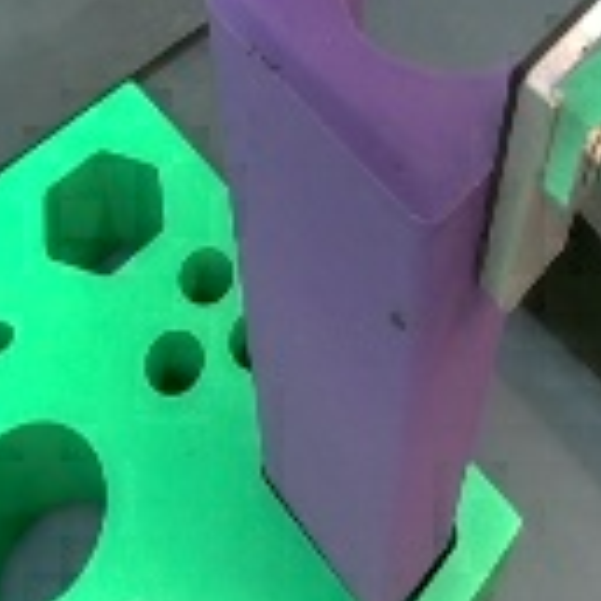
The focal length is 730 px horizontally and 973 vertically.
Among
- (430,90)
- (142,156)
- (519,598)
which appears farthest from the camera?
(142,156)

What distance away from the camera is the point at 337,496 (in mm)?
205

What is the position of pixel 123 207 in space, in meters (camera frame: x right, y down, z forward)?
(-0.082, -0.033, 0.345)

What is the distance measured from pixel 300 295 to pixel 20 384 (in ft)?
0.484

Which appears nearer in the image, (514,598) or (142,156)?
(514,598)

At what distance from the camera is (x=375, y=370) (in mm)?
151

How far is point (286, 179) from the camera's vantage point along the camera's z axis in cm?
14.6

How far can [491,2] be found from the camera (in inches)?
17.67

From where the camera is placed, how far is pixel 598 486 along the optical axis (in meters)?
0.299

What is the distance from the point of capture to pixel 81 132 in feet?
1.079

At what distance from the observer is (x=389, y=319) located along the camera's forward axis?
0.448 feet

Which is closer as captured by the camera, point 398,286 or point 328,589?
point 398,286

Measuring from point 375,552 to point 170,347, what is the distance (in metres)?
0.115

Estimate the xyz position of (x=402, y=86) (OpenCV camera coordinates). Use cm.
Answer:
(1.8, -2.9, 12.9)

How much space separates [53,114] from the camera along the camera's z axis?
392mm

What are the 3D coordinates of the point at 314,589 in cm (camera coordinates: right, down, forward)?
(0.5, 6.9, 23.3)

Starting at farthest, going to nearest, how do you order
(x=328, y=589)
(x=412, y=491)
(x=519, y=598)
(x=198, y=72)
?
1. (x=198, y=72)
2. (x=519, y=598)
3. (x=328, y=589)
4. (x=412, y=491)

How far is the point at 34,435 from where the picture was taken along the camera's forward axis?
0.267 meters

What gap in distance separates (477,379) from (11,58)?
30.1 cm

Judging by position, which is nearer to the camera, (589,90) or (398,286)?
(589,90)

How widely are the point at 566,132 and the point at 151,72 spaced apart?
350mm

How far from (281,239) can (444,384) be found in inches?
1.67

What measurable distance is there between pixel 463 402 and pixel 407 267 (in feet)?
0.196
